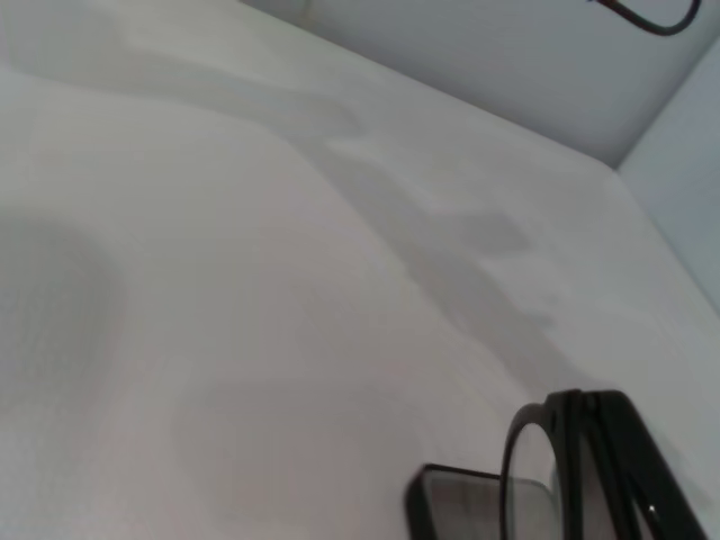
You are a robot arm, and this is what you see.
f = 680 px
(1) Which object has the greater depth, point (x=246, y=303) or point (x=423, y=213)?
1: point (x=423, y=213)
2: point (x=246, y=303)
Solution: 1
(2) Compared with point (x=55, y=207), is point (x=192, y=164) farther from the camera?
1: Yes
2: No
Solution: 1
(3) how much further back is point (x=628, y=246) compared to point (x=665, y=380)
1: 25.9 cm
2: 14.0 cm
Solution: 2
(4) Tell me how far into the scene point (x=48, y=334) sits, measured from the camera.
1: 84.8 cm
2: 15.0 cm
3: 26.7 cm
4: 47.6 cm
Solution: 3
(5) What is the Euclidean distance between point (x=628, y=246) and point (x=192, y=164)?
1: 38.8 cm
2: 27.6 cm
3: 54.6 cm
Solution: 1
